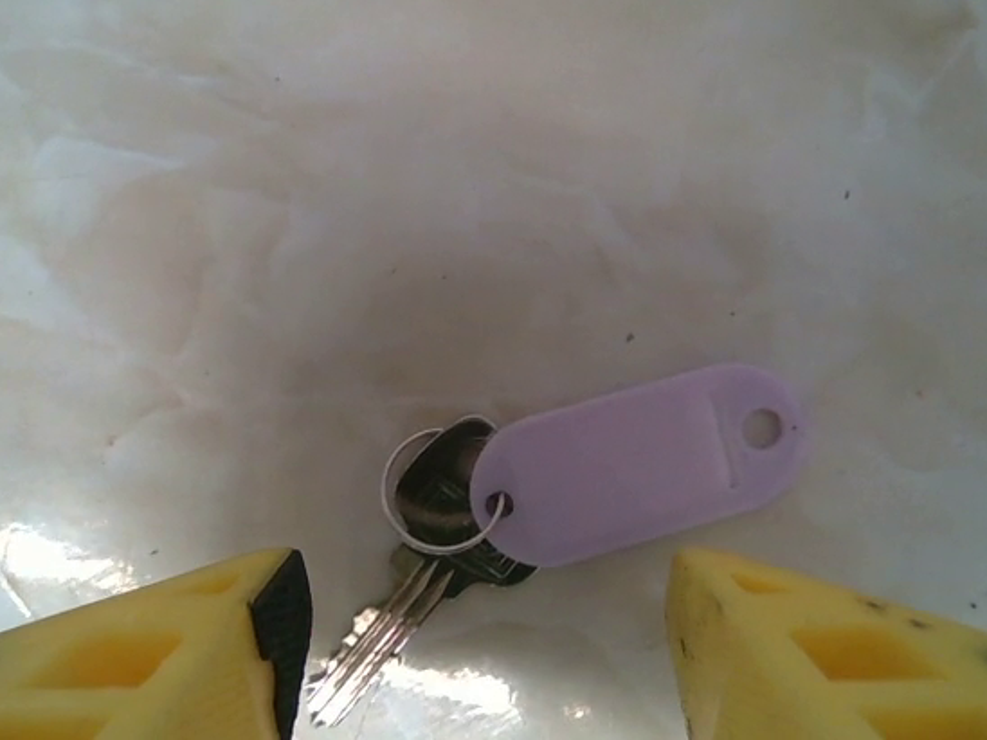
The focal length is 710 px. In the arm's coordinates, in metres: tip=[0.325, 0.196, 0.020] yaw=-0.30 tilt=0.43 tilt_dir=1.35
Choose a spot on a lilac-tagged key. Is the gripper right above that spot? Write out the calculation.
Lilac-tagged key: at (420, 551)
Spot straight below the gripper: (490, 552)
Offset right in the image ≈ -0.010 m
Offset up in the image ≈ 0.000 m
Image right, in the arm's axes = (cos(yaw), sin(yaw)) = (cos(-0.30), sin(-0.30)) = (0.955, -0.296)
Image up, in the arm's axes = (-sin(yaw), cos(yaw)) = (0.296, 0.955)
Move = offset right × image right + offset up × image up = -0.010 × (0.955, -0.296) + 0.000 × (0.296, 0.955) = (-0.010, 0.003) m
New position = tip + move = (0.325, 0.196) + (-0.010, 0.003) = (0.315, 0.199) m
Length of the move = √((-0.010)² + 0.003²) = 0.010 m
Lined up (within 0.02 m)? 0.010 < 0.02, so yes
